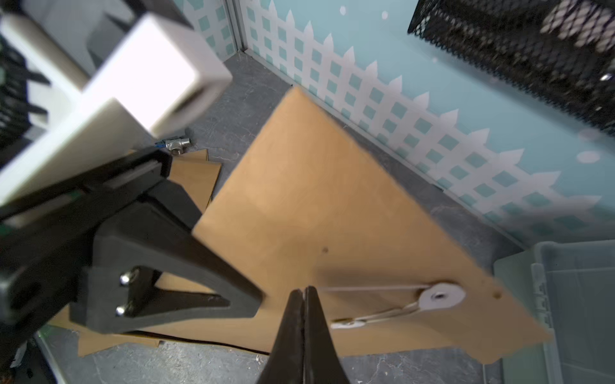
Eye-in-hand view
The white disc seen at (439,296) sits 4.6 in from the camera.
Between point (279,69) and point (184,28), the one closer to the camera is point (184,28).
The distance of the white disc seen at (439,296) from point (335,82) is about 21.1 in.
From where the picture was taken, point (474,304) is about 4.7 in away.
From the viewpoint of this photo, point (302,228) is 3.7 in away.
